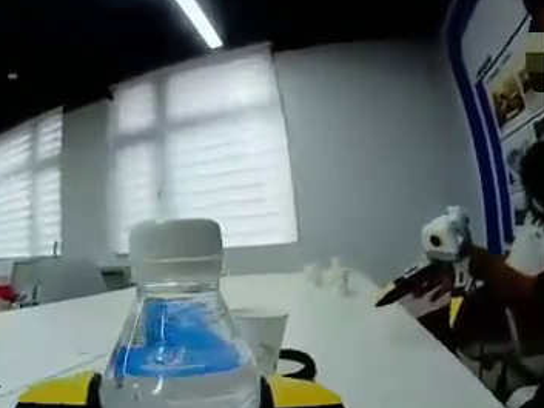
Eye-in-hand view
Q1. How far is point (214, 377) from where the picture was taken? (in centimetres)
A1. Somewhere near 7.6 centimetres.

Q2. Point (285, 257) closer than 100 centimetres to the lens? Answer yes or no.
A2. no

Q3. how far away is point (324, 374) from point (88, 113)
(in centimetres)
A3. Best guess: 347.6 centimetres.

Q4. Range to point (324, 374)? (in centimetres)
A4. It's about 38.6 centimetres away.

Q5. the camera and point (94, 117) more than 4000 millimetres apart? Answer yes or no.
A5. no

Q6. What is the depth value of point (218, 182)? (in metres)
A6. Estimated at 2.714 metres.

